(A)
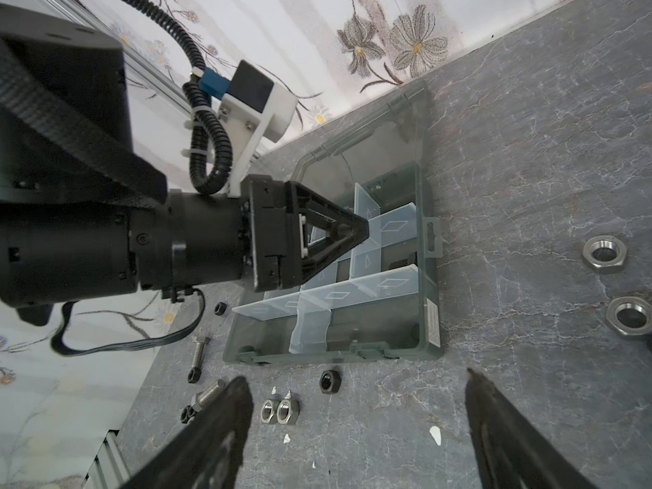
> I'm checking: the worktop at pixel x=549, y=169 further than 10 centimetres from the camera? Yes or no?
yes
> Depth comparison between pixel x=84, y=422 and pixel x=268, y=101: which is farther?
pixel x=84, y=422
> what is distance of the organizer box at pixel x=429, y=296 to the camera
approximately 23.8 centimetres
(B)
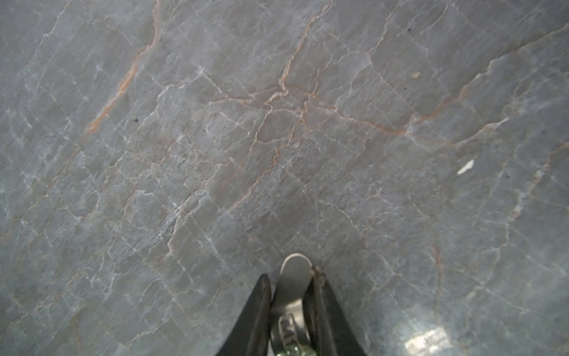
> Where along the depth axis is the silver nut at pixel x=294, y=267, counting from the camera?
approximately 9.8 centimetres
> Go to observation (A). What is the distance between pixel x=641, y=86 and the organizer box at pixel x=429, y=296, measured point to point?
approximately 26.0 centimetres
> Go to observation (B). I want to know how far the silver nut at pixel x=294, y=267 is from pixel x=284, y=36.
approximately 11.6 centimetres
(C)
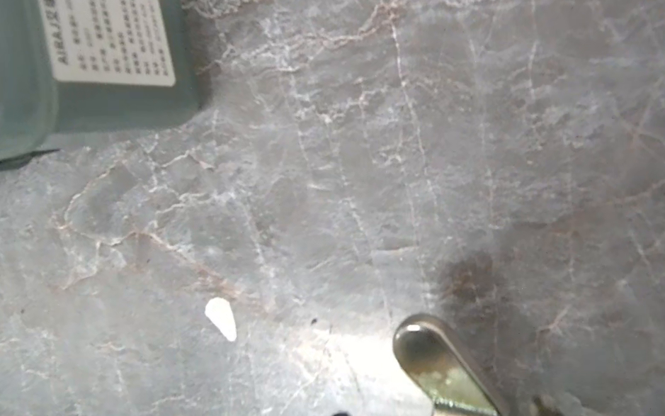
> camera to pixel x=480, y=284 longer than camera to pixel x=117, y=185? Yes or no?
no
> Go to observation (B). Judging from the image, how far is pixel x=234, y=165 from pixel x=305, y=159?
approximately 4.0 centimetres
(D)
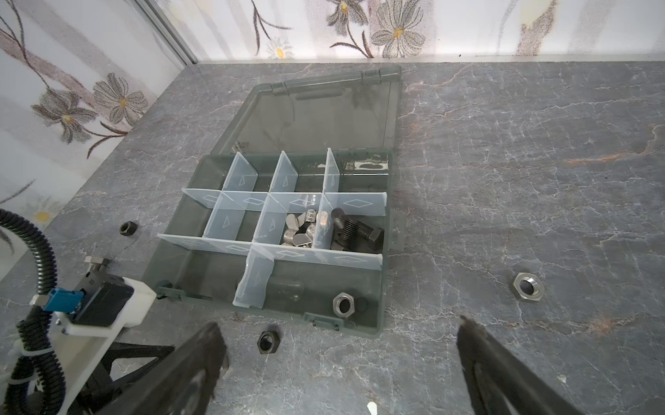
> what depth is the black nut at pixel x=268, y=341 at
approximately 27.6 centimetres
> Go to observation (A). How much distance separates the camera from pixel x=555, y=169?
approximately 23.5 centimetres
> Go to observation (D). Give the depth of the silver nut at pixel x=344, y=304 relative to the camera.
approximately 26.7 centimetres
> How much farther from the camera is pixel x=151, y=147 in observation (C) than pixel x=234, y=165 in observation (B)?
4.3 centimetres
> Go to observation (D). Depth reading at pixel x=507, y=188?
approximately 27.8 centimetres
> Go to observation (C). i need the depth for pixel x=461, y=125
approximately 10.6 centimetres
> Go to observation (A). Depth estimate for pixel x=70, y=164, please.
approximately 12.4 centimetres
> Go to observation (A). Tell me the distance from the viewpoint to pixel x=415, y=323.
approximately 26.7 centimetres
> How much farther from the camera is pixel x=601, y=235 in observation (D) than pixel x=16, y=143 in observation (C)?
13.0 centimetres
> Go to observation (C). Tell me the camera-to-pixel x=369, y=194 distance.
approximately 12.1 centimetres
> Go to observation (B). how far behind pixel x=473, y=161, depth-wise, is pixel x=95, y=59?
approximately 4.8 centimetres
